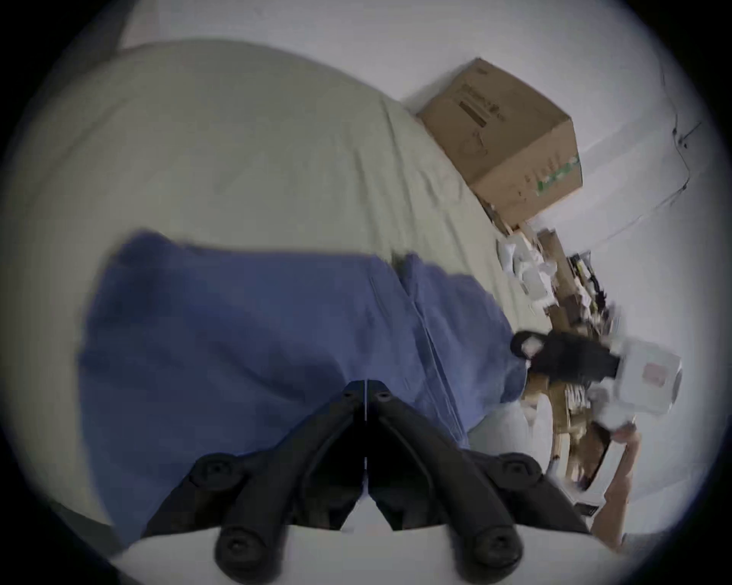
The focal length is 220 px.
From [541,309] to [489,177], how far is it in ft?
1.79

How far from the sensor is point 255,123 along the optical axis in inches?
6.94

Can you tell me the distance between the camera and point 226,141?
147mm

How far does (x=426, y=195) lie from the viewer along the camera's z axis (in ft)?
1.11

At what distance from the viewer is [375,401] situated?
0.270 ft

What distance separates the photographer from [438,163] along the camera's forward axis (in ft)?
1.67

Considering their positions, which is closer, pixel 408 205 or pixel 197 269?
pixel 197 269

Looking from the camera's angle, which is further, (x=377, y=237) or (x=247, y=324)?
(x=377, y=237)

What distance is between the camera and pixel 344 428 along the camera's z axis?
70mm

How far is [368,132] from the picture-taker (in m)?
0.32

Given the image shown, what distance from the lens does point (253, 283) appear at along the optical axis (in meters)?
0.12

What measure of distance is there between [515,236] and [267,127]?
31.76 inches

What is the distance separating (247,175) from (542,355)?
321 millimetres

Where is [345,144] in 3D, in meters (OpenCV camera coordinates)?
(-0.029, -0.210, 0.258)

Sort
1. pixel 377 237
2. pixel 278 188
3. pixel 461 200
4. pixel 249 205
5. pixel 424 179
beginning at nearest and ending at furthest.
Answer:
pixel 249 205 → pixel 278 188 → pixel 377 237 → pixel 424 179 → pixel 461 200

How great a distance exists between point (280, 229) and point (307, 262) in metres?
0.03

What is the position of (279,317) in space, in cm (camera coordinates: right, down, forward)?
(-5.4, 1.5, 12.8)

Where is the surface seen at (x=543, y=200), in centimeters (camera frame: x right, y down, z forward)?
(81.6, -42.9, 71.7)

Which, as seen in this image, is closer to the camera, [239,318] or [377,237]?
[239,318]

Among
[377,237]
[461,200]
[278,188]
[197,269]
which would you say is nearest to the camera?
[197,269]

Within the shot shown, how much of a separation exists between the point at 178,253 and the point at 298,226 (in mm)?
93

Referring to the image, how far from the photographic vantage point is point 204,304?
4.04 inches

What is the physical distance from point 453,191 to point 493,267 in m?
0.21
